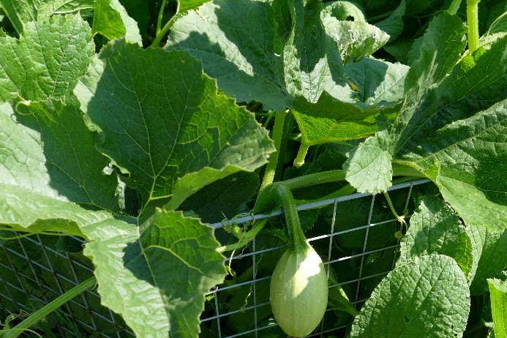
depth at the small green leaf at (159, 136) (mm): 966
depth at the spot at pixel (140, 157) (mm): 974
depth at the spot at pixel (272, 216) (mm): 1046
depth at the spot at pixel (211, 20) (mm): 1026
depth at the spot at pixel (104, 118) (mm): 957
